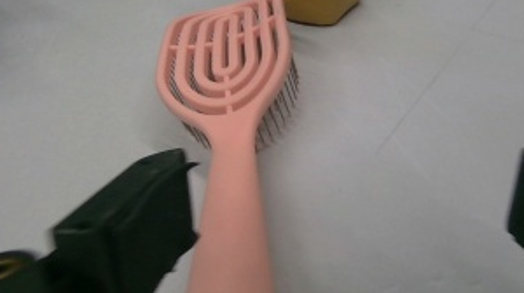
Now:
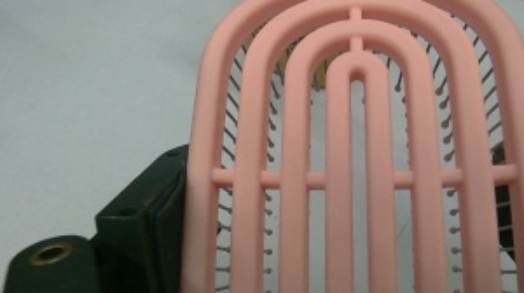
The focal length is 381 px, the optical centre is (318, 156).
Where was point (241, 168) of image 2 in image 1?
moved
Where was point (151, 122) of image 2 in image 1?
hidden
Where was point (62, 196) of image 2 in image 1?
[102, 116]
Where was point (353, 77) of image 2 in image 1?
moved
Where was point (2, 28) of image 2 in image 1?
[50, 12]
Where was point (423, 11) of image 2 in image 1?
out of view
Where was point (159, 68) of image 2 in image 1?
hidden
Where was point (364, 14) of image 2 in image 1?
out of view
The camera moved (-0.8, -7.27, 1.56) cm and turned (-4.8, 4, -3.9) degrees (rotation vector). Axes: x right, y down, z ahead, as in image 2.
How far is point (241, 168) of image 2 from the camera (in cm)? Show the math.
Same point in image 1: it moved, so can't triangulate
Depth ≈ 7.0 cm
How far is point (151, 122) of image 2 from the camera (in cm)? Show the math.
Same point in image 1: hidden, so can't triangulate
Depth ≈ 23.0 cm
